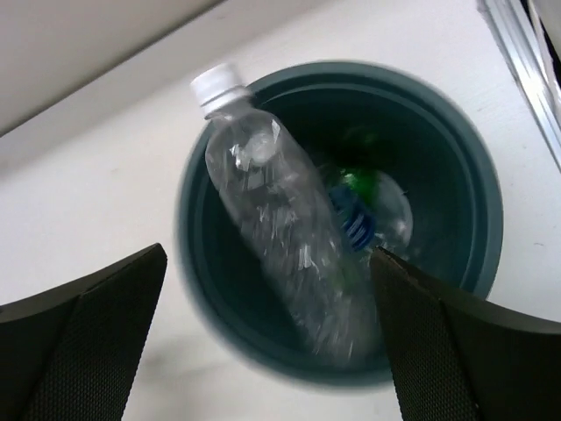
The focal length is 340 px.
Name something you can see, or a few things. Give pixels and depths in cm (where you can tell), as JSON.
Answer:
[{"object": "blue-labelled bottle", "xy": [359, 224], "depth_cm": 32.5}, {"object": "bin", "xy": [478, 175], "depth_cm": 21.1}, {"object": "unlabelled clear bottle", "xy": [280, 228]}]

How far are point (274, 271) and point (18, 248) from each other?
620 mm

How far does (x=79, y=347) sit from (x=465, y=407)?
0.095 m

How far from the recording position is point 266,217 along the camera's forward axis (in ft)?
0.809

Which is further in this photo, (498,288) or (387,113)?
(498,288)

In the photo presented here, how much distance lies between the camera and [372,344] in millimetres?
251

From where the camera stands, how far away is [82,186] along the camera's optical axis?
0.600 meters

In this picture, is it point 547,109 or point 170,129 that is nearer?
point 547,109

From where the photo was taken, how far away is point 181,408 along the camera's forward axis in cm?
54.2

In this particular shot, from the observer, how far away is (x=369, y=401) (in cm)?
46.2

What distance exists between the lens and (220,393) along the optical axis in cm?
52.3

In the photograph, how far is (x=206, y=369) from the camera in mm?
530

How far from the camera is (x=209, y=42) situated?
0.535 metres

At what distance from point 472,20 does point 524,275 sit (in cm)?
32.7

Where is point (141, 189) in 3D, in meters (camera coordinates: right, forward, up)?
(-0.230, 0.566, 0.043)

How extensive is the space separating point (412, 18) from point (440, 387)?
1.631ft

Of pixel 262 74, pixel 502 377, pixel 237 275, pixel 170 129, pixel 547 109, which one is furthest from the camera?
pixel 170 129

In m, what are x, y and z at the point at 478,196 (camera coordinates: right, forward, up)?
(0.123, 0.213, 0.012)
